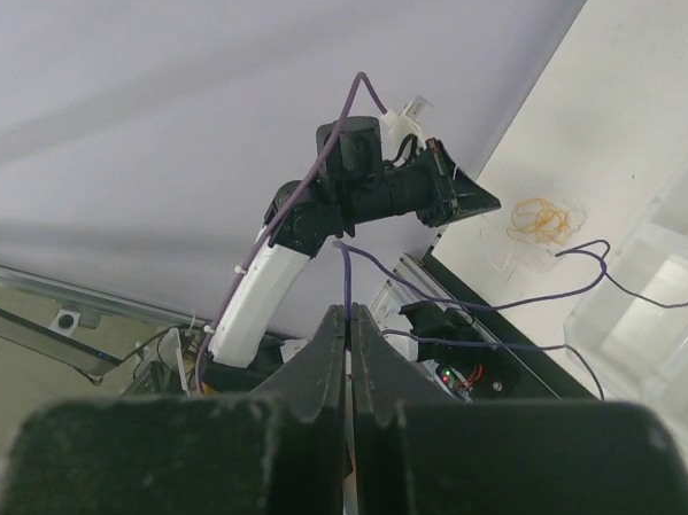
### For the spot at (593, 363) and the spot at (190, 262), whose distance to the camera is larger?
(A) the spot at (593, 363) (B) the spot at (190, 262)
B

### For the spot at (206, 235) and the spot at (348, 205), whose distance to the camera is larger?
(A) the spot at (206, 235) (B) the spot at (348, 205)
A

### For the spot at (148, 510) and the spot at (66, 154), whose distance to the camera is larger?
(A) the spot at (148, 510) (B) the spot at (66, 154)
B

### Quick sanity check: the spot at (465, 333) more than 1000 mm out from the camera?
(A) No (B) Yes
A

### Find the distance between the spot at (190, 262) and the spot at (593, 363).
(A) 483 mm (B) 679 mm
B

